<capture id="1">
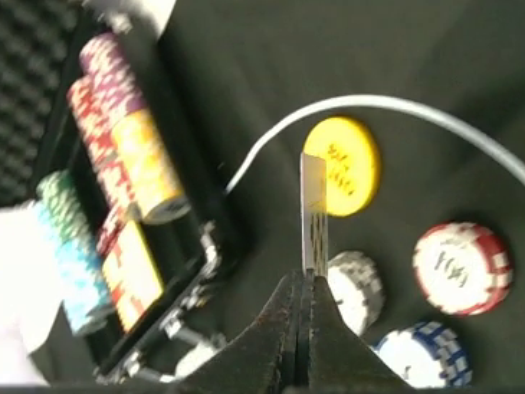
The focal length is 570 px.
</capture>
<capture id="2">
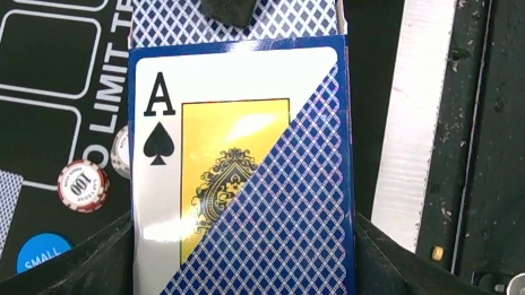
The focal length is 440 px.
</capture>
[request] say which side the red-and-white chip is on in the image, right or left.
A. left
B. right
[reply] A. left
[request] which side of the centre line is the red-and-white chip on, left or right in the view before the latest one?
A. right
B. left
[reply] A. right
